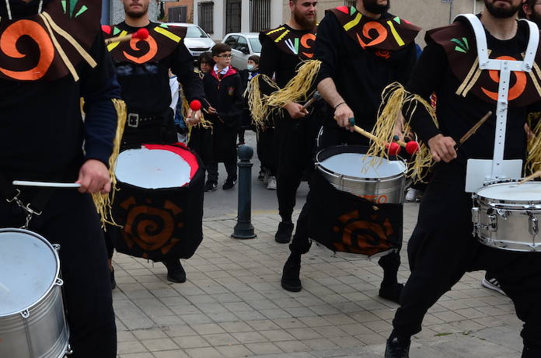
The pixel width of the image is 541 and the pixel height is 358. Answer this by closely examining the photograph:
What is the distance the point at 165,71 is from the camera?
594 centimetres

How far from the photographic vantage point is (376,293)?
20.3 ft

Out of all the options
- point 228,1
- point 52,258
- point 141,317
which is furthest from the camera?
point 228,1

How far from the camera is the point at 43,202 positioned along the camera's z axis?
10.6 ft

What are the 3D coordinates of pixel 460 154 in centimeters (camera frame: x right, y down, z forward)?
(90, -12, 429)

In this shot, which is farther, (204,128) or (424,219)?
(204,128)

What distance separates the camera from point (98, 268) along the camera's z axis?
10.9 ft

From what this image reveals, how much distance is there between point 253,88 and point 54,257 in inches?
184

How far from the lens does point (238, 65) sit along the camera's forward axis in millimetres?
25080

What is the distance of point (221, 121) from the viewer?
1073 centimetres

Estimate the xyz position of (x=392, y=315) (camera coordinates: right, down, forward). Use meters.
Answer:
(0.77, 0.87, 5.73)

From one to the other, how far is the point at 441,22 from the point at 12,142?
2497 centimetres

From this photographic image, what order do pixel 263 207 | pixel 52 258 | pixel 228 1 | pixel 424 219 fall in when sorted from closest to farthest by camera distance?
1. pixel 52 258
2. pixel 424 219
3. pixel 263 207
4. pixel 228 1

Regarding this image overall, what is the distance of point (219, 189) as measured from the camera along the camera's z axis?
10.7 m

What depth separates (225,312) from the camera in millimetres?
5544

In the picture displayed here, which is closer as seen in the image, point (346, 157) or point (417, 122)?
point (417, 122)

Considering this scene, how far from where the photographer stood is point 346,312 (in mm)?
5741

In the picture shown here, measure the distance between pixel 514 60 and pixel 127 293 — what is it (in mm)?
2944

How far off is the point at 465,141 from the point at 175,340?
1924 millimetres

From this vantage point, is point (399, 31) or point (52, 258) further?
point (399, 31)

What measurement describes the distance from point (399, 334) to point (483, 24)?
62.5 inches

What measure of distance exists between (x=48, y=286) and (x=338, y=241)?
2787mm

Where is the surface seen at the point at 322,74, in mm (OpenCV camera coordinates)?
(332, -674, 5757)
